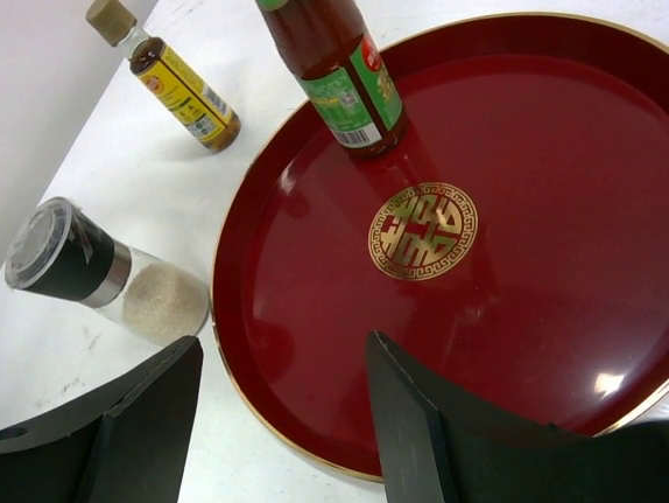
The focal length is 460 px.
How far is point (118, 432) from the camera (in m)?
0.08
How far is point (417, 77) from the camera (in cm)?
34.3
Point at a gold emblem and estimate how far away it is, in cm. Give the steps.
Location: (422, 230)
Endpoints: (368, 231), (476, 231)
Size in the image = 476 − 368 = 108 px
Real size ≈ 6.9 cm
Depth = focal length × real size ÷ size in the image = 460 × 6.9 ÷ 108 = 29.4 cm
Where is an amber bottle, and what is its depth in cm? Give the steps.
Location: (187, 93)
Endpoints: (147, 87), (178, 56)
Size in the image = √((178 − 147)² + (87 − 56)²) = 44 px
Real size ≈ 3.6 cm
Depth = focal length × real size ÷ size in the image = 460 × 3.6 ÷ 44 = 37.6 cm
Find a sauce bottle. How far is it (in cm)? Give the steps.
Location: (343, 82)
Endpoints: (301, 84), (376, 49)
Size in the image = √((376 − 301)² + (84 − 49)²) = 83 px
Real size ≈ 5.0 cm
Depth = focal length × real size ÷ size in the image = 460 × 5.0 ÷ 83 = 27.7 cm
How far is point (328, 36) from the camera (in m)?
0.26
